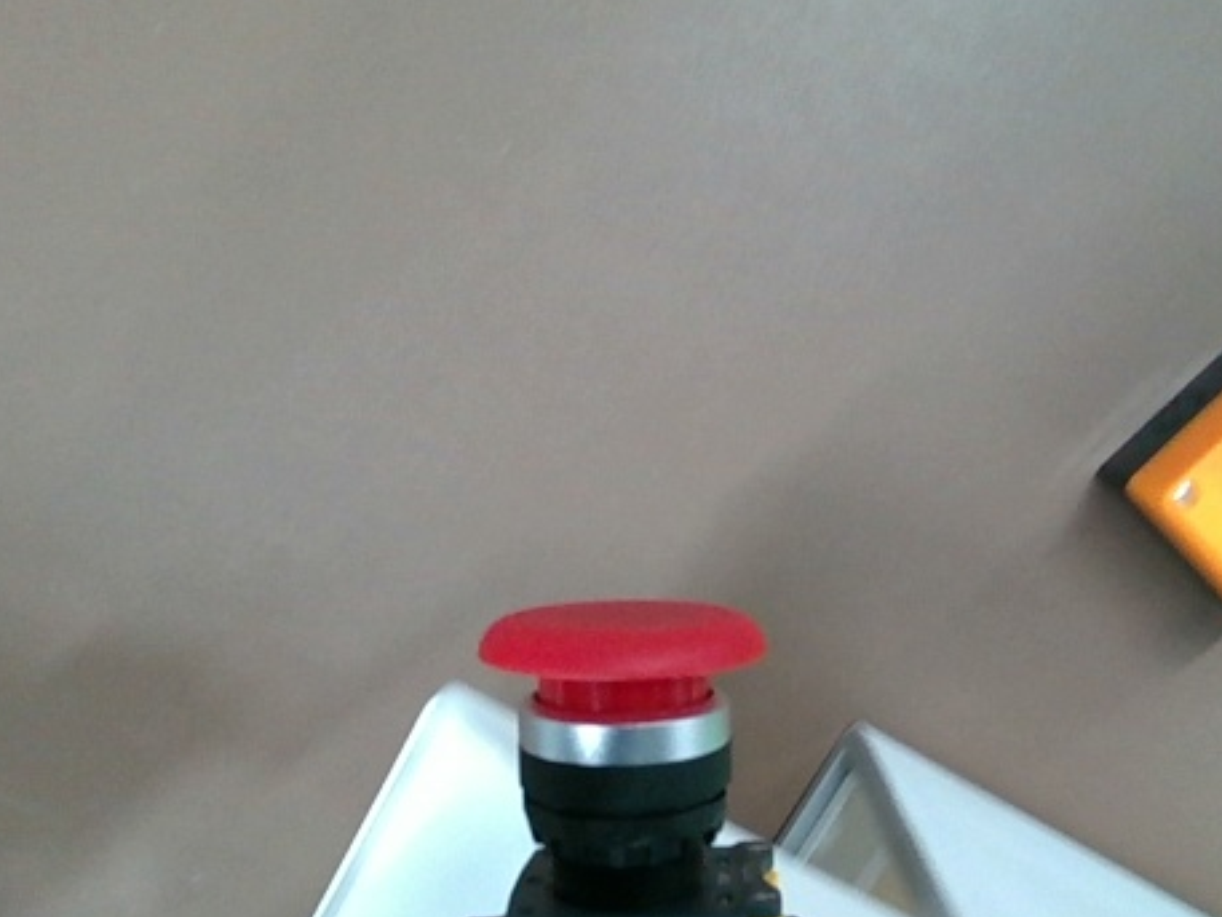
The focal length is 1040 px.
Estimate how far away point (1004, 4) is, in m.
0.367
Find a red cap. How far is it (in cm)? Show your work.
Pixel: (613, 659)
Opposite edges: (496, 666), (763, 654)
Apparent size = sqrt((763 - 496)^2 + (666 - 654)^2) = 267 px
Real size ≈ 3.7 cm
Distance = focal length * real size / apparent size = 1040 * 3.7 / 267 = 14.4 cm
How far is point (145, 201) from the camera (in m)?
0.385
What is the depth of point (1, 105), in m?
0.376
